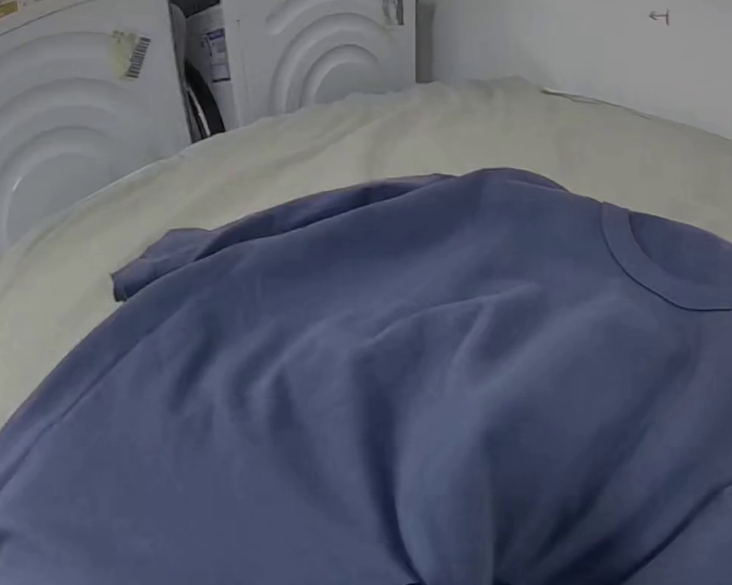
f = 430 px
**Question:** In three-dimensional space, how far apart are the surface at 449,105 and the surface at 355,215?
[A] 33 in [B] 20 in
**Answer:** B

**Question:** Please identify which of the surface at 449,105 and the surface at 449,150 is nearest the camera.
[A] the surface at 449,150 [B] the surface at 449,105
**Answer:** A

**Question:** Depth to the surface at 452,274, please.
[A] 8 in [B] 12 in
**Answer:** A

